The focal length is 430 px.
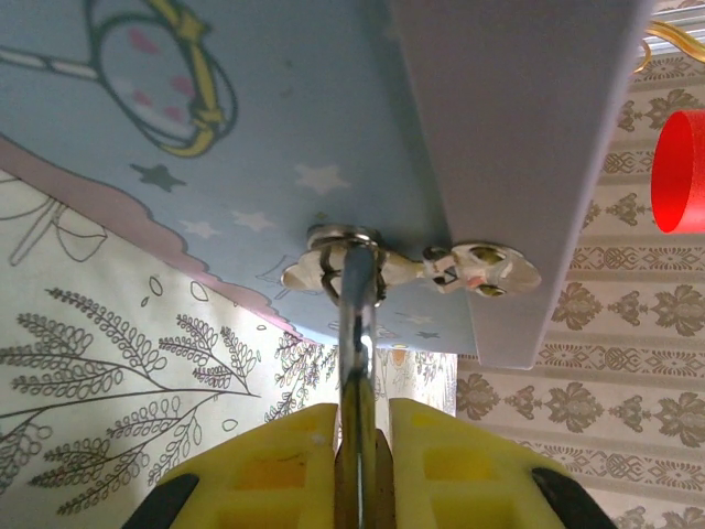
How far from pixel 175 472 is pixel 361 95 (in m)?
0.061

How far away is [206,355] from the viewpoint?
102 millimetres

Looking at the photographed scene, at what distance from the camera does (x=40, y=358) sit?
0.065 meters

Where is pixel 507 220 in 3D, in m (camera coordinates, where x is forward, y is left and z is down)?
(0.058, -0.020, -0.006)

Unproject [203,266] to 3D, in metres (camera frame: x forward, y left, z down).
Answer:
(0.090, 0.032, 0.000)

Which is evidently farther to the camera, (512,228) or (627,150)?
(627,150)

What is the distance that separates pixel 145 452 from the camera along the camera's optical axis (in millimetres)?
85

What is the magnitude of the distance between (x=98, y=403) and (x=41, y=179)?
39 mm

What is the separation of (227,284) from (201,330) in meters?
0.012

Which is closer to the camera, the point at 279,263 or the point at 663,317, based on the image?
the point at 279,263

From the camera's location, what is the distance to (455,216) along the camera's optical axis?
0.059m

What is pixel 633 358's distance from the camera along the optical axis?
58.2 cm

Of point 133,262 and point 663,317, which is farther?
point 663,317

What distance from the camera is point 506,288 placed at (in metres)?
0.072

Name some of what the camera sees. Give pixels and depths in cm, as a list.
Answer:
- pale blue cartoon tin box [253,121]: 4.9 cm

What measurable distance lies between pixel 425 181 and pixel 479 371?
0.636 metres

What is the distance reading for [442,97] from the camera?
4.2 cm

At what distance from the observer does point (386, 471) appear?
0.071 meters
